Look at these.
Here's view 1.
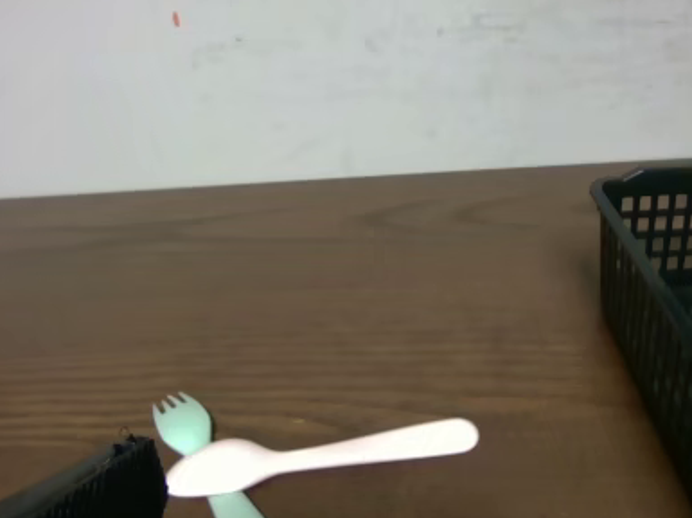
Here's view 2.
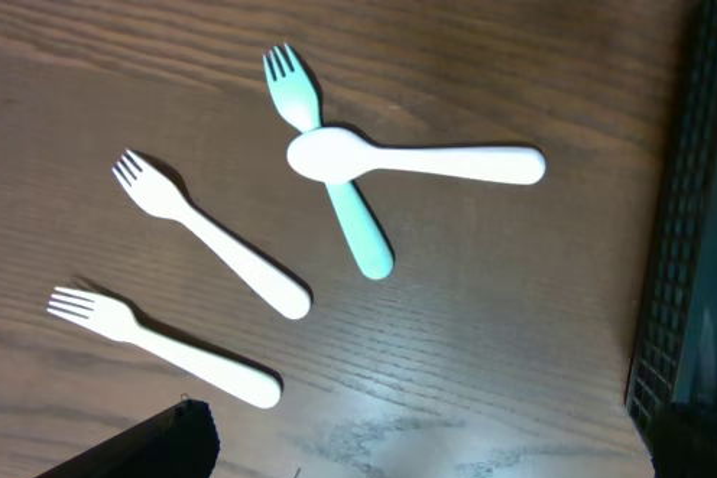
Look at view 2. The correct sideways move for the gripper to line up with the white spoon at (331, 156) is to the left.
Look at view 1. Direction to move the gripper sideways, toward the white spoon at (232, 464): left.
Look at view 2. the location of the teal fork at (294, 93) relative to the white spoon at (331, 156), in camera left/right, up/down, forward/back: 23 mm to the left, 39 mm up and 3 mm back
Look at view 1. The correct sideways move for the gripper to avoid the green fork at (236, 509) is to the right.
